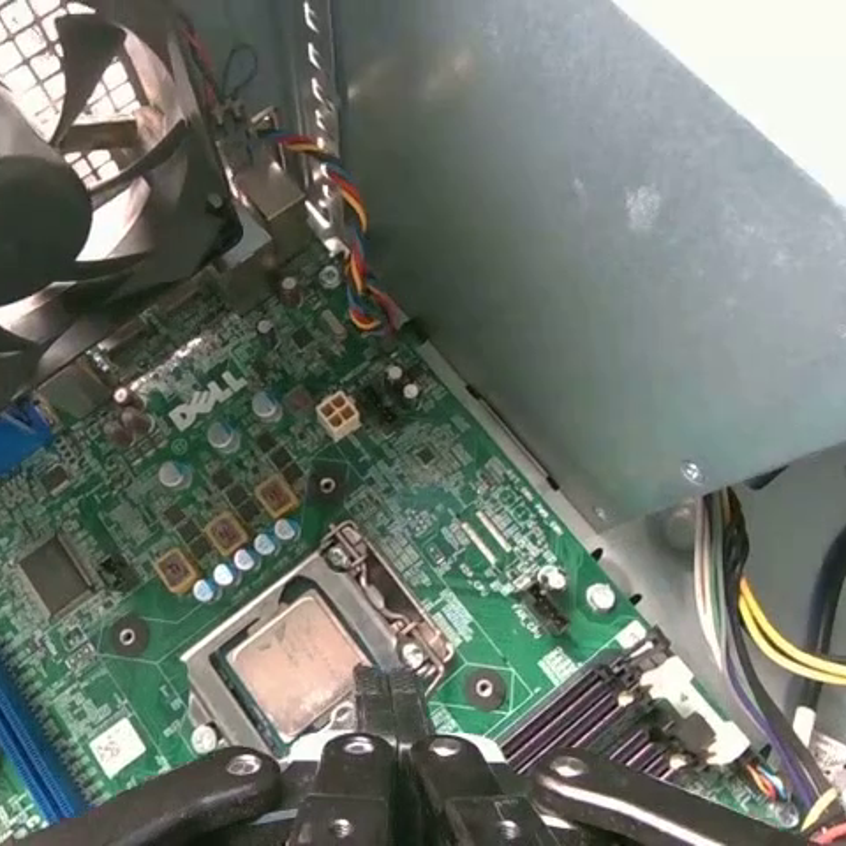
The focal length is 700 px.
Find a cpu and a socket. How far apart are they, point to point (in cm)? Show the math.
Cpu: pixel (293, 661), depth ≈ 19.9 cm
Socket: pixel (309, 608), depth ≈ 20.2 cm
Difference across the image ≈ 1.5 cm
Depth difference = 20.2 - 19.9 = 0.3 cm
Distance = √(difference across the image² + depth difference²) = √(1.5² + 0.3²) = 1.5 cm
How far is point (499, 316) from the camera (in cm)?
17.8
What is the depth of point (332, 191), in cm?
22.3
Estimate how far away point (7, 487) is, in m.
0.220
